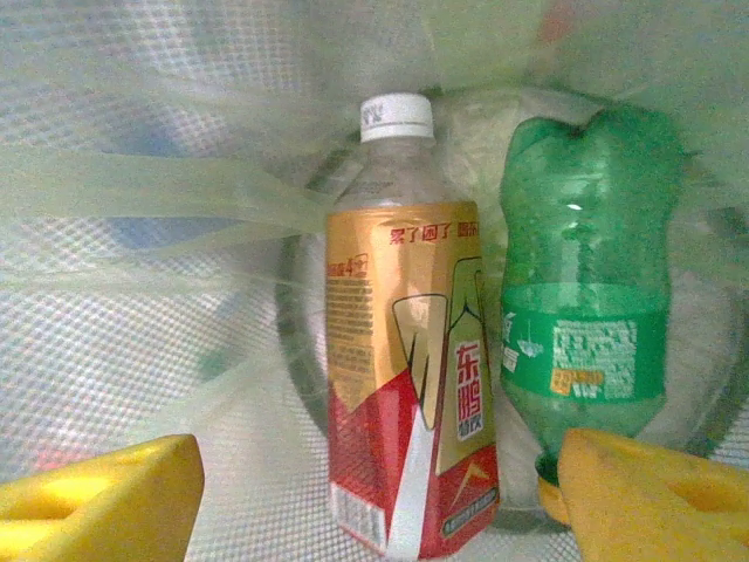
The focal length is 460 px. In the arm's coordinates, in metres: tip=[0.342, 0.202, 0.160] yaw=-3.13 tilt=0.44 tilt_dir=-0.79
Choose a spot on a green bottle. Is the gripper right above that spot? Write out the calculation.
Green bottle: pixel (585, 281)
Where the gripper would land: (448, 350)
Gap right in the picture ≈ 0.047 m
Gap up in the picture ≈ 0.025 m
Picture right, in the arm's axes = (cos(yaw), sin(yaw)) = (cos(-3.13), sin(-3.13)) = (-1.000, -0.012)
Picture up, in the arm's axes = (-sin(yaw), cos(yaw)) = (0.012, -1.000)
Move = gap right · picture right + gap up · picture up = 0.047 · (-1.000, -0.012) + 0.025 · (0.012, -1.000) = (-0.047, -0.026) m
Goal = tip + move = (0.342, 0.202) + (-0.047, -0.026) = (0.295, 0.176) m
Distance to move = √((-0.047)² + (-0.026)²) = 0.054 m
Lined up (within 0.02 m)? 0.054 ≥ 0.02, so no
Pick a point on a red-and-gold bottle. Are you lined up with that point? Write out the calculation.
Red-and-gold bottle: pixel (410, 386)
Where the gripper would land: (448, 350)
Gap right in the picture ≈ -0.013 m
Gap up in the picture ≈ -0.014 m
Picture right, in the arm's axes = (cos(yaw), sin(yaw)) = (cos(-3.13), sin(-3.13)) = (-1.000, -0.012)
Picture up, in the arm's axes = (-sin(yaw), cos(yaw)) = (0.012, -1.000)
Move = gap right · picture right + gap up · picture up = -0.013 · (-1.000, -0.012) + (-0.014) · (0.012, -1.000) = (0.013, 0.014) m
Goal = tip + move = (0.342, 0.202) + (0.013, 0.014) = (0.355, 0.216) m
Distance to move = √(0.013² + 0.014²) = 0.019 m
Lined up (within 0.02 m)? 0.019 < 0.02, so yes
